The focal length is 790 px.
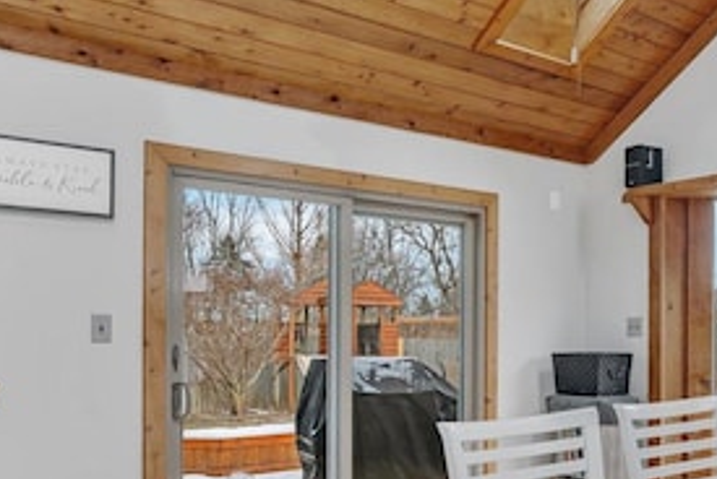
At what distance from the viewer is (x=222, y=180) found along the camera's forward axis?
13.0ft

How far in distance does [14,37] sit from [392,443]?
249cm

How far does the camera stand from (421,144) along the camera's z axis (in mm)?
4486

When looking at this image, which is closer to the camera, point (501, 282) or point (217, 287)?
point (217, 287)

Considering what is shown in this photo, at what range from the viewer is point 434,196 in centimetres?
447

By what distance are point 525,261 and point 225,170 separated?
187cm

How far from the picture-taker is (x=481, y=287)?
4623 millimetres

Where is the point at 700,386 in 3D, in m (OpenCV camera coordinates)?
(2.02, 0.86, 4.33)

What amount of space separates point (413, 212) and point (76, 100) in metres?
1.73

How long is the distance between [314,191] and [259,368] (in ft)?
3.05

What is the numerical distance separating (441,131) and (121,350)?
2.06m

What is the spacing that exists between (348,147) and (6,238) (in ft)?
5.26

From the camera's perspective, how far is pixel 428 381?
446cm

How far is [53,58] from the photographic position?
3.59 meters

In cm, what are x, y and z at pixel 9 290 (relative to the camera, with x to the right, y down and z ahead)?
(-131, 22, 340)

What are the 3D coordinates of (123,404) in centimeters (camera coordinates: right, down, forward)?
(-97, 72, 356)

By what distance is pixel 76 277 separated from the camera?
3.54 meters

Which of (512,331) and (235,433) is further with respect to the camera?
(512,331)

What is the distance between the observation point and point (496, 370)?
4538 mm

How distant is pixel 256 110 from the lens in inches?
158
